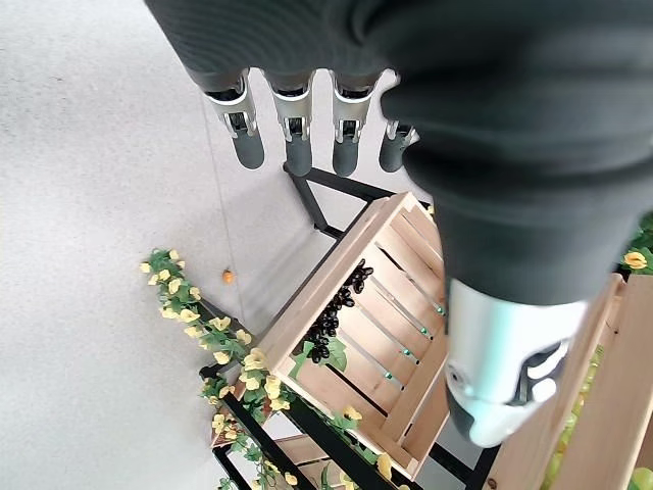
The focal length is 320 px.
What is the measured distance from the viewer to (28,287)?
855 millimetres

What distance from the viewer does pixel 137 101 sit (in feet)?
2.91

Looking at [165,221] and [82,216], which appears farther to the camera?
[165,221]

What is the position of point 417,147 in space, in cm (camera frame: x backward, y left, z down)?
(-7.2, -1.9, -2.6)

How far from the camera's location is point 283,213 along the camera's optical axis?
4.666 feet

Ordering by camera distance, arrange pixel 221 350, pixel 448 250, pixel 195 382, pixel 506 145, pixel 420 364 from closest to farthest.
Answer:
pixel 506 145, pixel 448 250, pixel 221 350, pixel 420 364, pixel 195 382

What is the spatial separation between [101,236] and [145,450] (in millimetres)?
934

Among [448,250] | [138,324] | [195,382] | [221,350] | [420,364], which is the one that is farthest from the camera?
[195,382]

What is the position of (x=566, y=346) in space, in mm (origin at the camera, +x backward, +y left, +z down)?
(-68, -50, 18)

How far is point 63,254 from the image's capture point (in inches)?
34.99

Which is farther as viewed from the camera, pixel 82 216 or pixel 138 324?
pixel 138 324

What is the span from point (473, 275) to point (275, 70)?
72 mm

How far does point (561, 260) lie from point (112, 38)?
1118 mm

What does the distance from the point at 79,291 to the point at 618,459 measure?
1243mm

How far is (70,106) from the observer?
794mm

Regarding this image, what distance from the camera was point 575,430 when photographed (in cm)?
41.4

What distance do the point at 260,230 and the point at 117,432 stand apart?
942mm

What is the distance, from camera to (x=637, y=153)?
1.93 inches

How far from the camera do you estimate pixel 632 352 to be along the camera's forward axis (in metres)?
0.43

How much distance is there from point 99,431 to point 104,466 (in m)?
0.18

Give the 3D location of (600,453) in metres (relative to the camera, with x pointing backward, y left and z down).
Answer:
(-0.376, -0.321, 0.229)

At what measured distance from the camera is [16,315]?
0.86 meters

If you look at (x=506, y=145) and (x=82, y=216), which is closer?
(x=506, y=145)
